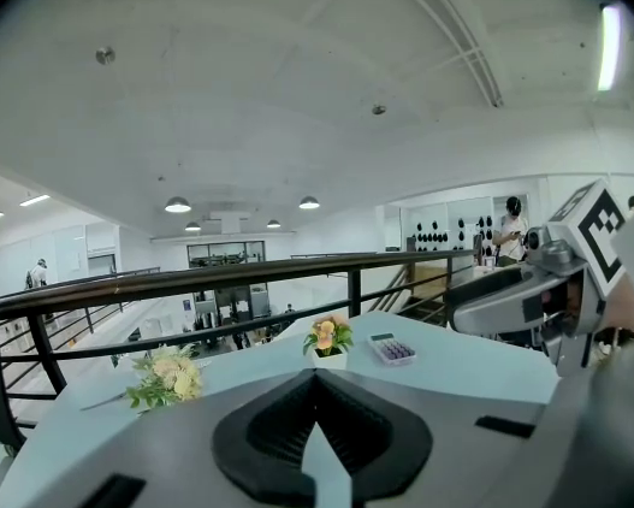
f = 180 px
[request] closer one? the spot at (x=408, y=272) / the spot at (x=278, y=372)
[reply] the spot at (x=278, y=372)
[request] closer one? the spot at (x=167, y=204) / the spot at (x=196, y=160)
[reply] the spot at (x=167, y=204)
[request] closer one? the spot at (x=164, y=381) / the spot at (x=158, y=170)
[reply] the spot at (x=164, y=381)
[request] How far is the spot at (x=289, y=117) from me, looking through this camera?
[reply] 2.83 m
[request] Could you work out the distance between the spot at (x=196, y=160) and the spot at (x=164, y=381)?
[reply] 4.28 m
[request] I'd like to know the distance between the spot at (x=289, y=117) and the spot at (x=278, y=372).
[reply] 3.67 m
